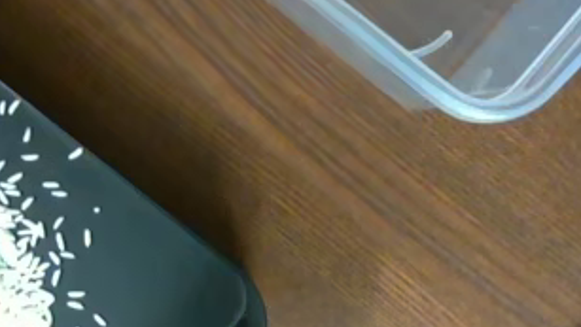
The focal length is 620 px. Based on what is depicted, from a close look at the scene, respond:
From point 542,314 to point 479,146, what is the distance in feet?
0.24

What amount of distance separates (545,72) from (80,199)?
17.8 centimetres

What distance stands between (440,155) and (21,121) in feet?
0.55

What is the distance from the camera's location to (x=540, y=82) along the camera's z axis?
0.500 ft

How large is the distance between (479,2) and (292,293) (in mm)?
139

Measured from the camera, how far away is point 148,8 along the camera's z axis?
0.820 ft

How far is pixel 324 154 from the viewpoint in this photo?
0.816 ft

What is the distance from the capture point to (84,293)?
0.24m

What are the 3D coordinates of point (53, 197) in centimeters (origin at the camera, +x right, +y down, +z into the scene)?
(-9.4, 1.4, 24.5)

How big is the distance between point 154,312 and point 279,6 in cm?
13.3

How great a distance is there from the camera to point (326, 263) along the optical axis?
0.814ft

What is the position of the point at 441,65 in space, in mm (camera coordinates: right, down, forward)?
(60, -39, 246)

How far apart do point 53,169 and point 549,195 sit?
200 mm

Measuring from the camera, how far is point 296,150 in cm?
24.9

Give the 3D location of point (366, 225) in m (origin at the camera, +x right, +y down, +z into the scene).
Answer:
(0.031, 0.025, 0.248)

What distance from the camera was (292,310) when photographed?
0.25 meters

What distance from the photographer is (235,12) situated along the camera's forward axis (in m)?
0.25

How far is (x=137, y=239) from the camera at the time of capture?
0.805 feet
